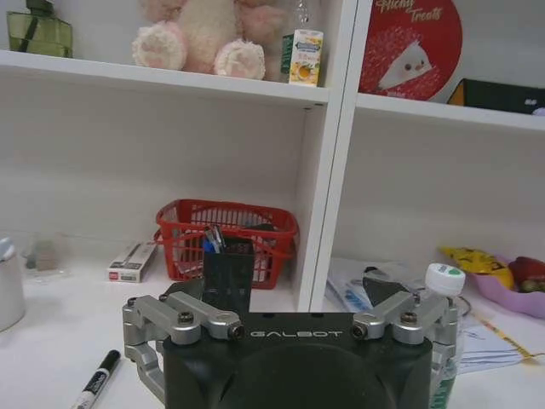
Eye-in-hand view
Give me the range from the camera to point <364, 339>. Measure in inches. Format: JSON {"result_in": 5}
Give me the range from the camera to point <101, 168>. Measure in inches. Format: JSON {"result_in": 28}
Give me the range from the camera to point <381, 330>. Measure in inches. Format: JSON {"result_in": 5}
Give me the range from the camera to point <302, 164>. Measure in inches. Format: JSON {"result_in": 25}
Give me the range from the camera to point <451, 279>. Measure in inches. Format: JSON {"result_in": 12}
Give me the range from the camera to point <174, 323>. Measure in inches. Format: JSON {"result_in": 5}
